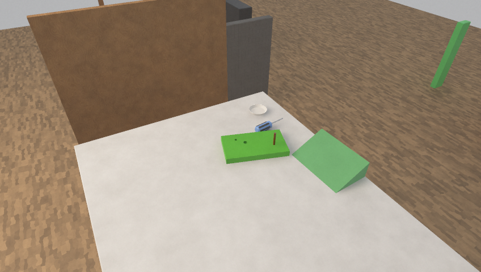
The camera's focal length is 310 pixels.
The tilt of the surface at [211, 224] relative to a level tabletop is 0°.
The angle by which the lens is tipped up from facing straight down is 52°.
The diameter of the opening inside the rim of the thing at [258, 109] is 5.1 centimetres.
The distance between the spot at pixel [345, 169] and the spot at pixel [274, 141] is 17.9 centimetres.
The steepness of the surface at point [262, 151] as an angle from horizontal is 0°.
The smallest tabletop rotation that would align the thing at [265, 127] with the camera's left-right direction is 37°.
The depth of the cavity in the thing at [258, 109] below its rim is 0.7 centimetres.
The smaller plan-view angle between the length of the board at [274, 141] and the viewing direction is 79°.
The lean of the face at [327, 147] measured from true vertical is 65°.
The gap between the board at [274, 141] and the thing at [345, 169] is 0.7 centimetres.
